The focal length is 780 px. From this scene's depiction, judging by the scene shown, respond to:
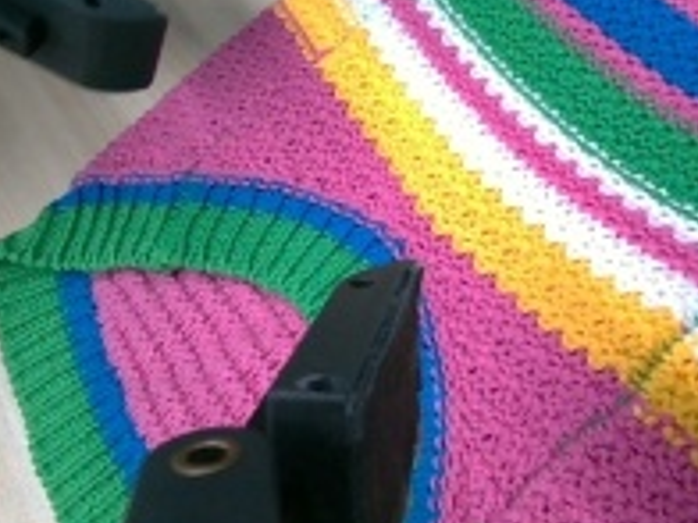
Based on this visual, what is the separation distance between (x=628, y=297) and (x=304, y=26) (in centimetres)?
11.0

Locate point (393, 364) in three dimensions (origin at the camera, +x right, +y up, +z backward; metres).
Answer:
(0.005, -0.011, -0.085)

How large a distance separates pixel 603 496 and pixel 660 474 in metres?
0.010

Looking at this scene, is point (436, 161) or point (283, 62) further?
point (283, 62)

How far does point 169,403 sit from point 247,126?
2.57 inches

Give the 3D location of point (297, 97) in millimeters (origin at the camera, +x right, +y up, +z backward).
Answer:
(-11, 38, -187)

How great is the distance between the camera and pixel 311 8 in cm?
19.9

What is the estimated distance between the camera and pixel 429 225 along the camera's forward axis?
0.159 meters

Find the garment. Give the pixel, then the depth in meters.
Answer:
[681, 140], 0.140 meters

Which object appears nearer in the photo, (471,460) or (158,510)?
(158,510)

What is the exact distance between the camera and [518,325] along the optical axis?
0.463 ft

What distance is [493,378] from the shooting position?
5.48 inches

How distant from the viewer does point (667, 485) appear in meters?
0.118

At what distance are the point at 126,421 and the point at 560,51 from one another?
122 millimetres

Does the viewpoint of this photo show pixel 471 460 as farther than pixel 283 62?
No

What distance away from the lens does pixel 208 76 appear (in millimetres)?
206

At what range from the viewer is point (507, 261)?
14.7 centimetres

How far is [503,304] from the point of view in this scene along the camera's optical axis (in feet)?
0.472
